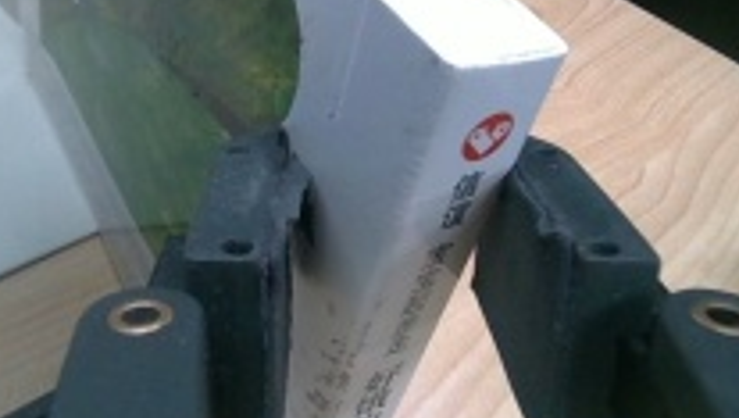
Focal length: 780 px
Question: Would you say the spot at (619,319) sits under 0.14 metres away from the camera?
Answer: Yes.

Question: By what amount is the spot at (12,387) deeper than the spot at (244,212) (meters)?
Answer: Depth difference is 0.093 metres.

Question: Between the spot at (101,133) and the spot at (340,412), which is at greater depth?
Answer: It would be the spot at (101,133).

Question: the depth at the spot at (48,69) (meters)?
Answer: Somewhere near 0.222 metres.

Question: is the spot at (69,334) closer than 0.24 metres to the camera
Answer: Yes.

